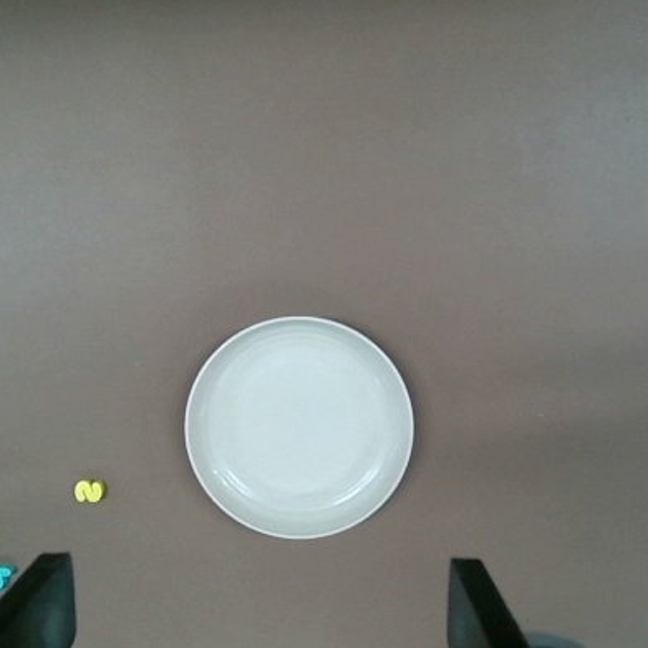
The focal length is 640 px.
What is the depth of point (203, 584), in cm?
60.0
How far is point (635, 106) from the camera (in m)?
0.536
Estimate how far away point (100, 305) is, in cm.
57.0
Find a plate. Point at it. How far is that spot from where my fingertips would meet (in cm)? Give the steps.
Where the fingertips would meet: pixel (266, 572), depth ≈ 16.4 cm
Plate: pixel (299, 428), depth ≈ 57.6 cm
Ahead = object depth - fingertip depth = 57.6 - 16.4 = 41.2 cm
Right of the fingertips ≈ 0.2 cm
Down from the fingertips ≈ 2.0 cm
Distance = √(ahead² + right² + down²) = √(41.2² + 0.2² + 2.0²) = 41.2 cm
